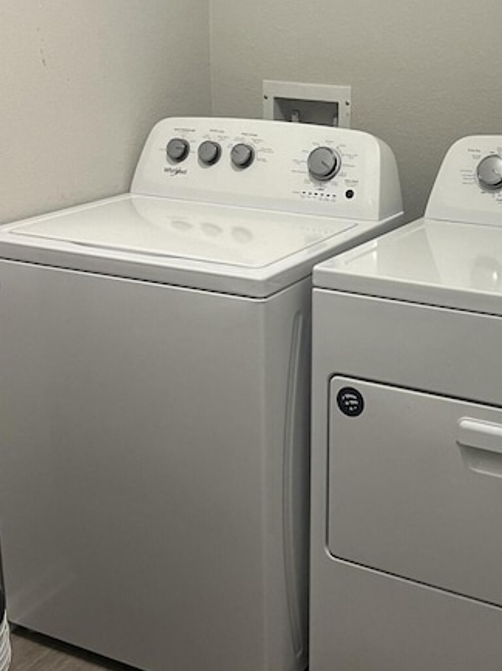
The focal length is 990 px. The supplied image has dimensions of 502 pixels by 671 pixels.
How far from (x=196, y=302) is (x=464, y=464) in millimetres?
478

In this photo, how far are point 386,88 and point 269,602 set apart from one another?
110 cm

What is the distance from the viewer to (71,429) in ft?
5.82

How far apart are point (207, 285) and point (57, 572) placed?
69cm

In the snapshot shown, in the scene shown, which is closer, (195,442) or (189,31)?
(195,442)

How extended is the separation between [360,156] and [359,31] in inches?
14.8

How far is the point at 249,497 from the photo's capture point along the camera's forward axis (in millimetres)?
1617

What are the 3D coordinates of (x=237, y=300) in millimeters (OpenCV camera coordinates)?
(-20, -53, 1512)

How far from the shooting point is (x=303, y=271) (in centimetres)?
158

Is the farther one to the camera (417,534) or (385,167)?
(385,167)

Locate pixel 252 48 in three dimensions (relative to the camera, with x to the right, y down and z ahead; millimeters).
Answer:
(4, -657, 2252)

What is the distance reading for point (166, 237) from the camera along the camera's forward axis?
68.2 inches

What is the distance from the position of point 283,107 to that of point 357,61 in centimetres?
22

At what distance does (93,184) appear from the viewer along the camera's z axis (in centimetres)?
204

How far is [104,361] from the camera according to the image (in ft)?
5.55

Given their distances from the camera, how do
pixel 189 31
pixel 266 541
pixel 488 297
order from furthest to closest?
pixel 189 31, pixel 266 541, pixel 488 297

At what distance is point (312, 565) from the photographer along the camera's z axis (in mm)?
1692

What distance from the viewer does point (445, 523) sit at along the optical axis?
4.98 feet

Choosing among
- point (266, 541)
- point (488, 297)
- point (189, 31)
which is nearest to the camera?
point (488, 297)

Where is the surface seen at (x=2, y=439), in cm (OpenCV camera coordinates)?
(-45, 19, 186)

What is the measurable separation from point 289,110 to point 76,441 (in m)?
0.93

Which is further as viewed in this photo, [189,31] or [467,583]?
[189,31]

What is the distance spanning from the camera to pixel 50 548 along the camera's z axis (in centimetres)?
188
